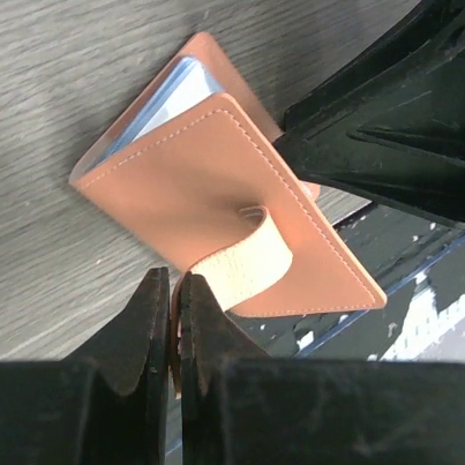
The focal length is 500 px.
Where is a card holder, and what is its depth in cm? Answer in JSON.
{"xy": [200, 188], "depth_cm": 16.9}
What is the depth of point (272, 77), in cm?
22.7
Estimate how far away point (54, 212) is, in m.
0.194
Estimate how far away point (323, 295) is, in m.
0.188
